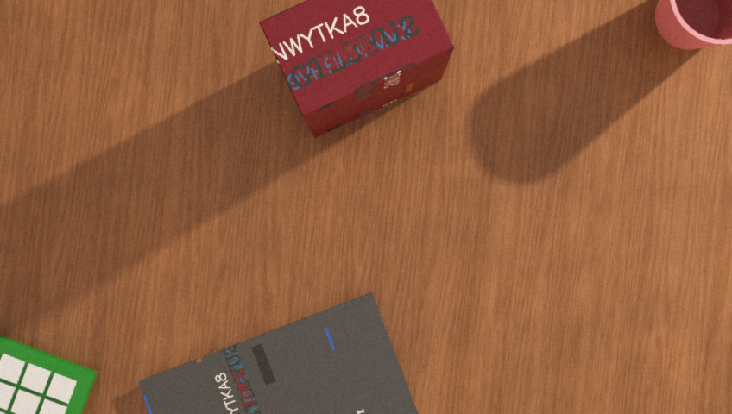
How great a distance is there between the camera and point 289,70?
34.97 inches

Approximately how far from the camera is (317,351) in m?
1.049

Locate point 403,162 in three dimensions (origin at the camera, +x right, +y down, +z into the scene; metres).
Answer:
(0.026, -0.031, 1.066)

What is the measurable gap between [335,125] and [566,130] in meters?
0.163

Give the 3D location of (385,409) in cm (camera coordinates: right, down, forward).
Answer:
(1.3, 13.9, 104.8)

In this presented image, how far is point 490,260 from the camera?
1064 mm

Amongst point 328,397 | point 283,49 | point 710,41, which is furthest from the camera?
point 328,397

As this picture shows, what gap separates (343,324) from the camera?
1.049 metres

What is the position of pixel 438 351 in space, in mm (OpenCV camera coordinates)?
(51, 101, 1062)

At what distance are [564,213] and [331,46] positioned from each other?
257mm

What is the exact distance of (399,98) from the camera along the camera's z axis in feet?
3.480

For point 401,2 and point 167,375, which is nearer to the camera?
point 401,2

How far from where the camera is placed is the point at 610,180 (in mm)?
1065

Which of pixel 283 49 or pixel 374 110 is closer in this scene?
pixel 283 49

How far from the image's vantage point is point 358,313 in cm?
104.9

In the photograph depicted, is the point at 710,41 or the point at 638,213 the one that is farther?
the point at 638,213

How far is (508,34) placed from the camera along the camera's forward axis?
3.502 feet

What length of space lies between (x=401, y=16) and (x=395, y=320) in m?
0.258

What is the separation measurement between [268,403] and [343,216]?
0.139m

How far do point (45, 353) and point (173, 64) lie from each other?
22.0cm

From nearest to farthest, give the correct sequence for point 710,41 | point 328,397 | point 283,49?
point 283,49 < point 710,41 < point 328,397

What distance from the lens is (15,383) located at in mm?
1046

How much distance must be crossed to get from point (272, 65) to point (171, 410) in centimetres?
25.0
